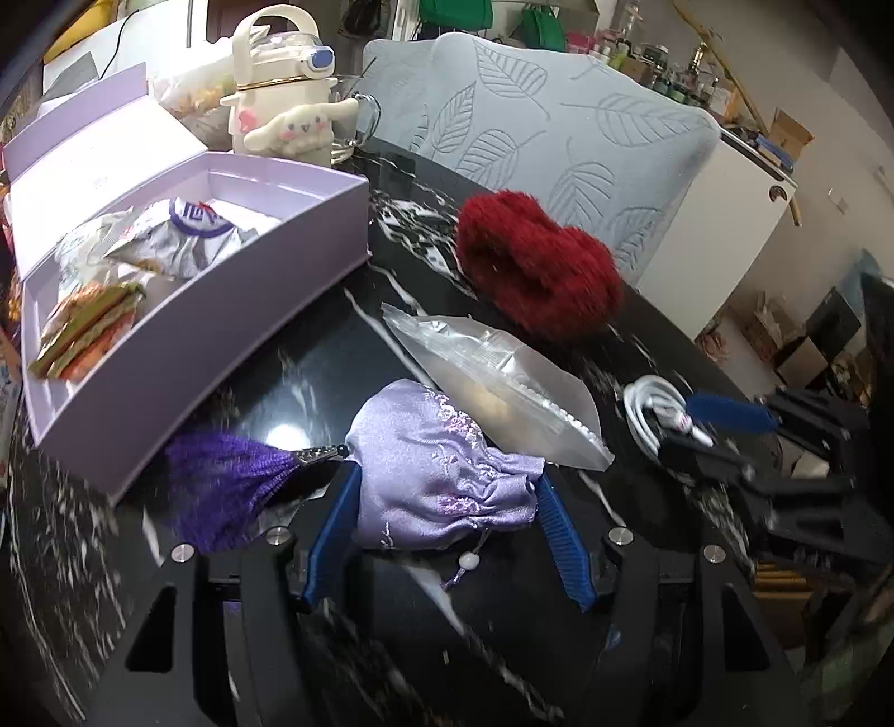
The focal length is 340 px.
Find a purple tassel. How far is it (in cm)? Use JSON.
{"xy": [224, 475], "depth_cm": 12.0}
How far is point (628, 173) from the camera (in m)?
0.311
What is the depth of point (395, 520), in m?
0.097
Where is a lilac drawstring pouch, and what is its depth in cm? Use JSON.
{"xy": [436, 485], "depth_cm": 10.0}
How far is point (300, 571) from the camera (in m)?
0.064
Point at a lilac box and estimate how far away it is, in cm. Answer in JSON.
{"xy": [209, 314], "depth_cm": 12.5}
